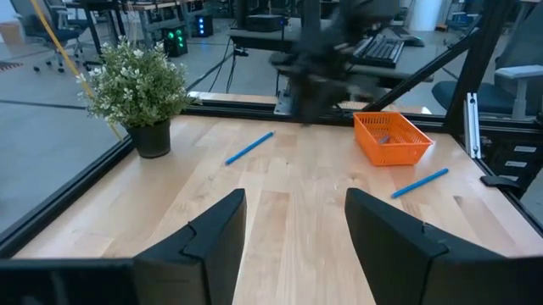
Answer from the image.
I need to move sideways to line up with the potted plant, and the move is twenty-four centimetres left.
Counting only the direction the gripper points, the potted plant is ahead of the jaw tips by thirty-six centimetres.
